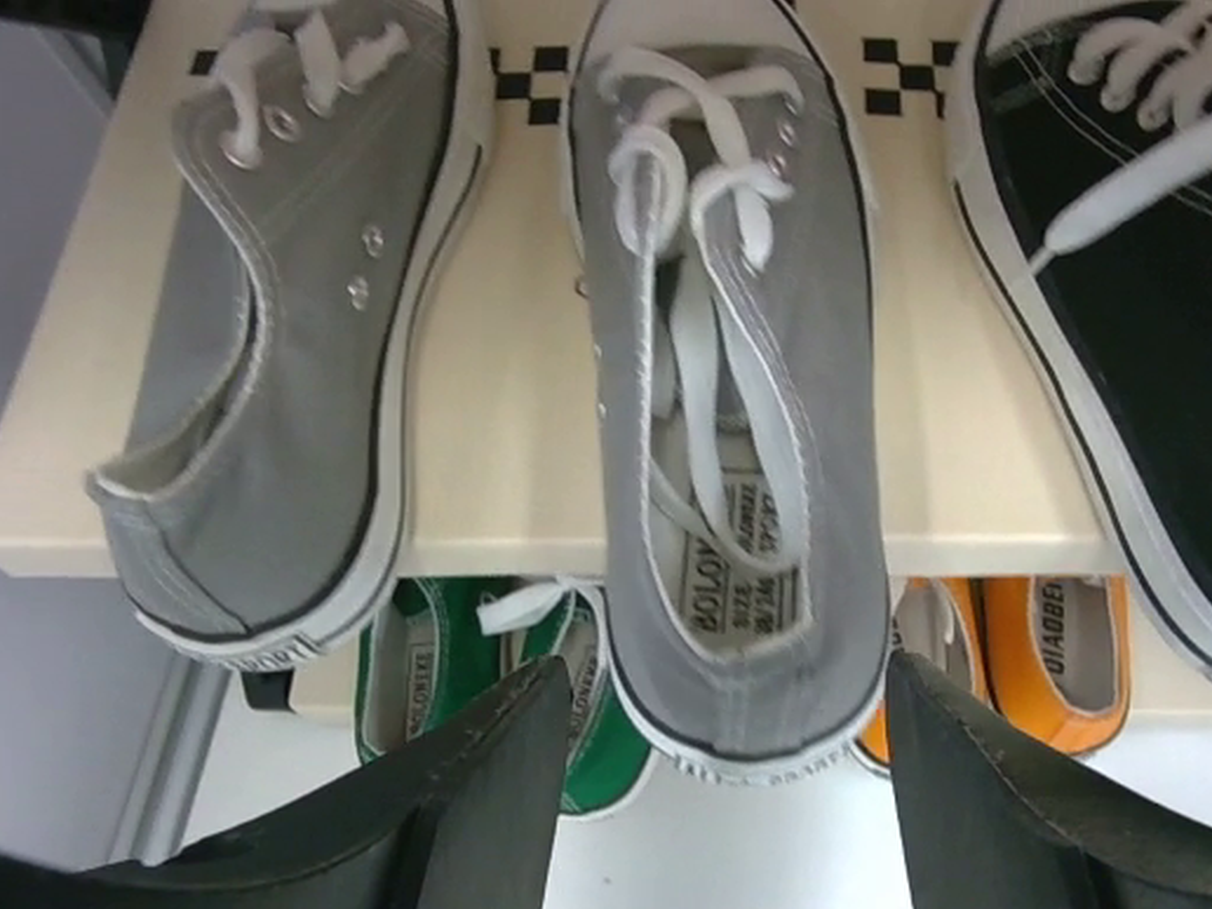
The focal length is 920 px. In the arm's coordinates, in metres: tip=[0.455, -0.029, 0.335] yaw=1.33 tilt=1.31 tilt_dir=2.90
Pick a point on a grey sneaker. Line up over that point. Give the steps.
Grey sneaker: pixel (339, 137)
Where the gripper would land: (728, 747)
Offset right in the image ~ -0.099 m
Offset up in the image ~ 0.150 m
Image right, in the arm's axes = (cos(yaw), sin(yaw)) = (cos(1.33), sin(1.33)) = (0.238, 0.971)
Image up, in the arm's axes = (-sin(yaw), cos(yaw)) = (-0.971, 0.238)
Move = offset right * image right + offset up * image up = -0.099 * (0.238, 0.971) + 0.150 * (-0.971, 0.238) = (-0.169, -0.060) m
Target = tip + move = (0.455, -0.029) + (-0.169, -0.060) = (0.286, -0.089) m
Length of the move = sqrt((-0.169)**2 + (-0.060)**2) = 0.179 m
Lined up to begin with (within 0.02 m)? 0.179 >= 0.02, so no
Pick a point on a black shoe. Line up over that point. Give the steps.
Black shoe: pixel (1210, 271)
Where the gripper would land: (728, 747)
Offset right in the image ~ 0.112 m
Offset up in the image ~ 0.105 m
Image right, in the arm's axes = (cos(yaw), sin(yaw)) = (cos(1.33), sin(1.33)) = (0.238, 0.971)
Image up, in the arm's axes = (-sin(yaw), cos(yaw)) = (-0.971, 0.238)
Move = offset right * image right + offset up * image up = 0.112 * (0.238, 0.971) + 0.105 * (-0.971, 0.238) = (-0.075, 0.134) m
Target = tip + move = (0.455, -0.029) + (-0.075, 0.134) = (0.380, 0.105) m
Length of the move = sqrt((-0.075)**2 + 0.134**2) = 0.154 m
Lined up to begin with (within 0.02 m)? 0.154 >= 0.02, so no
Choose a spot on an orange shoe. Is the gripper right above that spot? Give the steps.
Orange shoe: pixel (1053, 630)
Where the gripper would land: (728, 747)
Offset right in the image ~ 0.135 m
Offset up in the image ~ 0.094 m
Image right, in the arm's axes = (cos(yaw), sin(yaw)) = (cos(1.33), sin(1.33)) = (0.238, 0.971)
Image up, in the arm's axes = (-sin(yaw), cos(yaw)) = (-0.971, 0.238)
Move = offset right * image right + offset up * image up = 0.135 * (0.238, 0.971) + 0.094 * (-0.971, 0.238) = (-0.059, 0.153) m
Target = tip + move = (0.455, -0.029) + (-0.059, 0.153) = (0.396, 0.124) m
Length of the move = sqrt((-0.059)**2 + 0.153**2) = 0.164 m
Lined up (within 0.02 m)? 0.164 >= 0.02, so no
